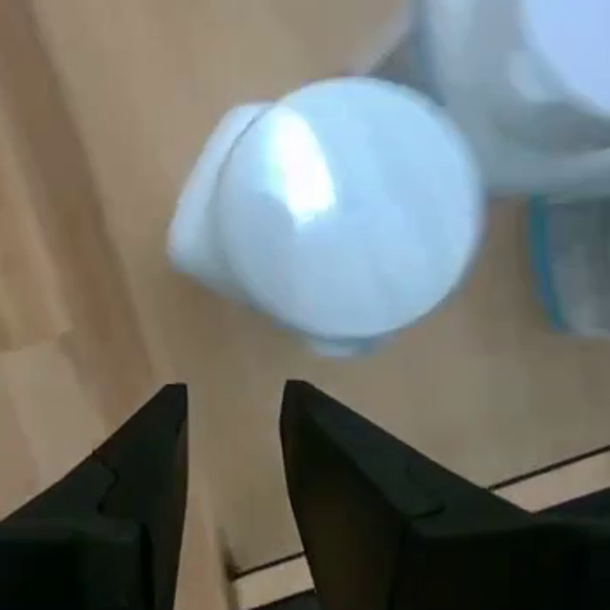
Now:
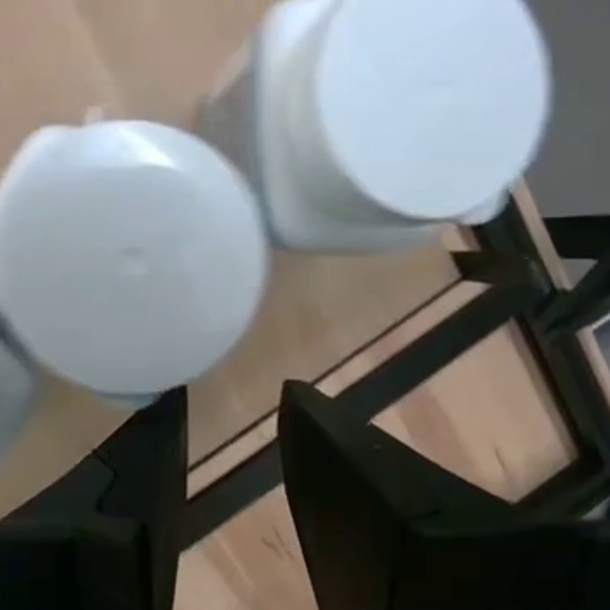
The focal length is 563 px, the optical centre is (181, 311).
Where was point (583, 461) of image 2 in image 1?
out of view
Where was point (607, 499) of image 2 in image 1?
out of view
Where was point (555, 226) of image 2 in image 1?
out of view
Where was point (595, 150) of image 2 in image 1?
out of view
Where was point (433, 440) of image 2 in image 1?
out of view
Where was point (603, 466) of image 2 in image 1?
out of view
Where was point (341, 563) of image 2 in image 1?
on the gripper
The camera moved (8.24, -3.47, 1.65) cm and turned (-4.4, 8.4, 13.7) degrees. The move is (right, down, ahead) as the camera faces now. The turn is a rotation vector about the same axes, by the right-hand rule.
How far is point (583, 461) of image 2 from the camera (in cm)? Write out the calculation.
Same point in image 1: out of view, so can't triangulate
Estimated depth ≈ 35.7 cm
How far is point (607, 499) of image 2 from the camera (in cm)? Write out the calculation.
Same point in image 1: out of view, so can't triangulate
Estimated depth ≈ 34.2 cm
